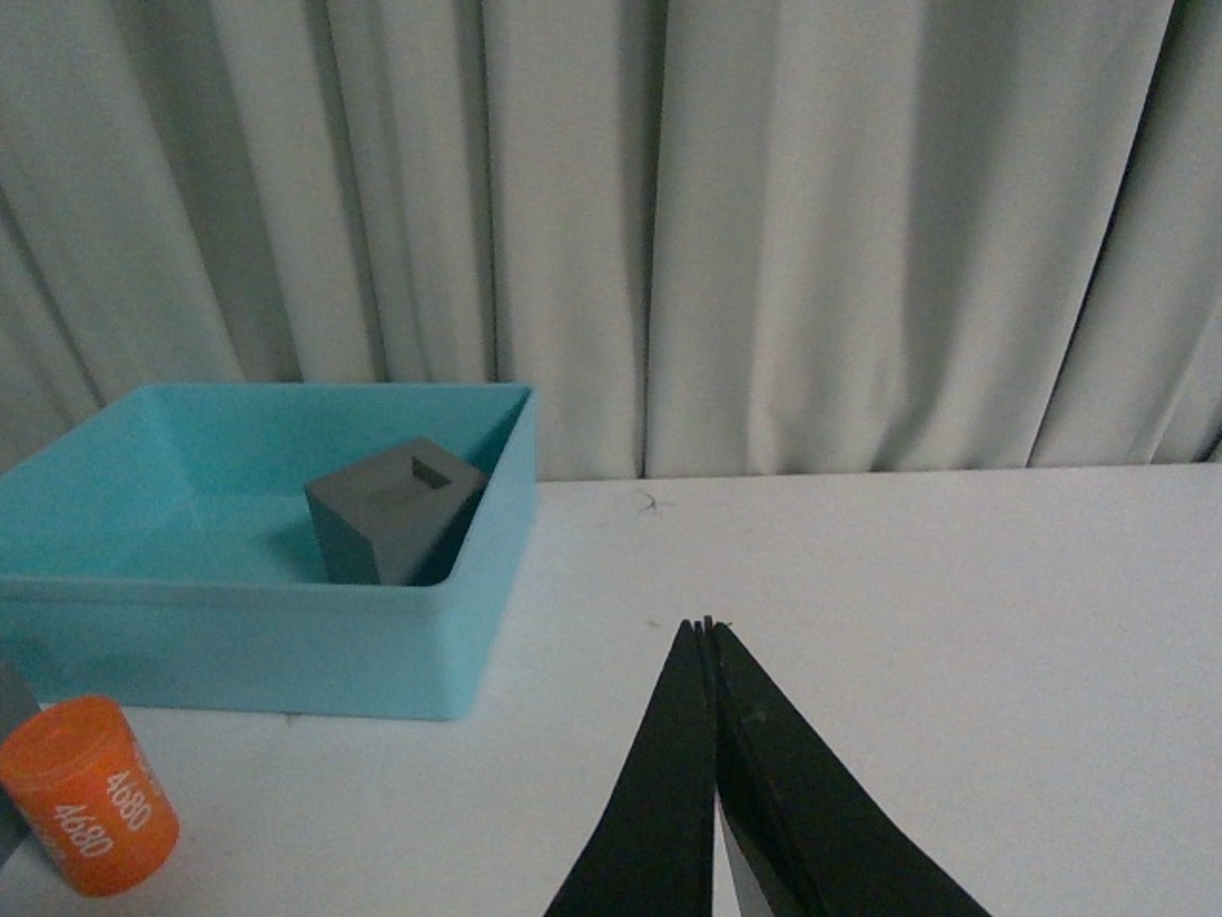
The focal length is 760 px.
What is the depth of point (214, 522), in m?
0.599
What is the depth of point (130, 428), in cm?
56.3
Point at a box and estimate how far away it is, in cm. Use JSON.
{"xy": [210, 467], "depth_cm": 61.3}
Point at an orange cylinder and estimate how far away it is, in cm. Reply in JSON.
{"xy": [79, 778], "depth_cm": 31.1}
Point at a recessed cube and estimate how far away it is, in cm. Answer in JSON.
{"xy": [392, 514], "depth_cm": 46.1}
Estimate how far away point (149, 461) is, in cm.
58.3
